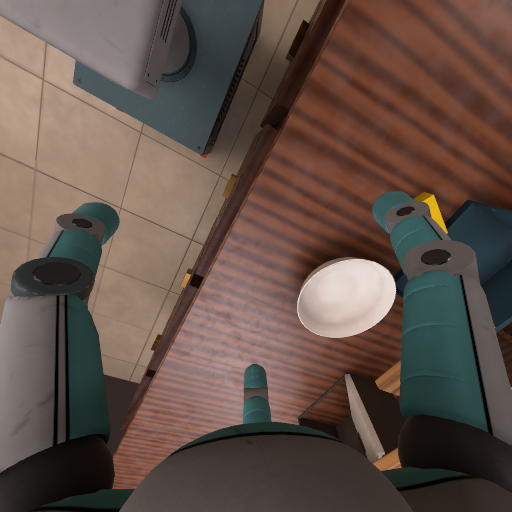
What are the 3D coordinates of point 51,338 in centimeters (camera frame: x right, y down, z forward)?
(-5.7, 2.3, 6.0)

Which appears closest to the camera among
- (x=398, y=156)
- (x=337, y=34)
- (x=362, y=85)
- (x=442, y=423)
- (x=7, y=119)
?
(x=442, y=423)

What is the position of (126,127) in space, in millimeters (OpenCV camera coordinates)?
(-620, -615, 1040)

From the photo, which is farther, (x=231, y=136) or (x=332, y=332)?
(x=231, y=136)

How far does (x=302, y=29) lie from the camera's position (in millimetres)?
582

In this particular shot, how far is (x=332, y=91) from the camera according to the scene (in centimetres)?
29.5

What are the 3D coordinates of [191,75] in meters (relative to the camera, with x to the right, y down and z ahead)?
(-0.216, -0.604, 0.727)

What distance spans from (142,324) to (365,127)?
177.3cm

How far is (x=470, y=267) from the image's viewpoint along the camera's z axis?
0.237 ft

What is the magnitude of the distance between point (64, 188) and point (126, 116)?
52.3 centimetres

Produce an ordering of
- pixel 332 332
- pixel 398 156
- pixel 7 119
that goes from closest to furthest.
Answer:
pixel 398 156 < pixel 332 332 < pixel 7 119

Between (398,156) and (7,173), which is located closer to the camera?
(398,156)

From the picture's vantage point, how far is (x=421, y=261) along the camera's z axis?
8.4cm

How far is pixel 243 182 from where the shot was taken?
19.20 inches

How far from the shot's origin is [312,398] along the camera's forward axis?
0.622m

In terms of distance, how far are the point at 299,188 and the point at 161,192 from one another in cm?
104.4

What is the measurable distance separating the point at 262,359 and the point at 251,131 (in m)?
1.019

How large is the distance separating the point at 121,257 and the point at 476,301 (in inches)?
61.86

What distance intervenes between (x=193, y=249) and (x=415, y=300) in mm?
1348

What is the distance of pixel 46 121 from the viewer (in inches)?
40.02

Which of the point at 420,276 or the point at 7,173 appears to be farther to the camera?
the point at 7,173

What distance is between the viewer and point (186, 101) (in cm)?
75.8

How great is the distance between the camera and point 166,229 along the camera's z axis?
50.39 inches
